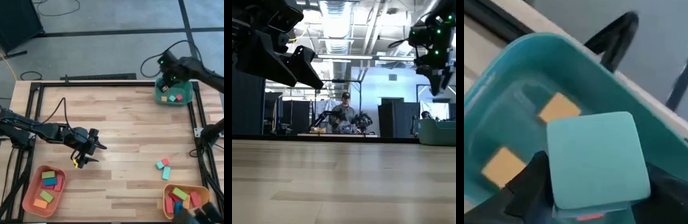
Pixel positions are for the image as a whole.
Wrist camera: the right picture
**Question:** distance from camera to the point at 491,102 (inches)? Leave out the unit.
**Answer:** 9.7

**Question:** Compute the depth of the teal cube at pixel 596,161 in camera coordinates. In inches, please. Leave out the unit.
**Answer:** 3.3

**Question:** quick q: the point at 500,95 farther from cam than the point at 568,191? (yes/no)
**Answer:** Yes

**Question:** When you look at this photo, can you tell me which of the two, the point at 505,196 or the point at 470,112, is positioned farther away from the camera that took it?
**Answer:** point at 470,112

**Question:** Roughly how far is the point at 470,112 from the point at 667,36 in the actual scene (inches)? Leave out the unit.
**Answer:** 31.2

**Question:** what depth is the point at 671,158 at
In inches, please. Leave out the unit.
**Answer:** 10.0

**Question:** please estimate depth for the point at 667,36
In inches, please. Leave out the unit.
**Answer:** 34.3

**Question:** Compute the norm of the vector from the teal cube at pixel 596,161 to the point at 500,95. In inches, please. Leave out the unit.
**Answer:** 7.3

